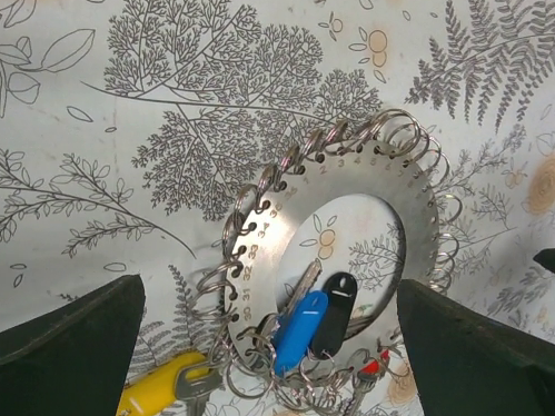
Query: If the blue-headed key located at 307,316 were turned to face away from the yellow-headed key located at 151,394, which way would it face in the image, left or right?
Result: right
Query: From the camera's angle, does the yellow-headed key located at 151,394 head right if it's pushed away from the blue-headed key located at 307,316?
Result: no
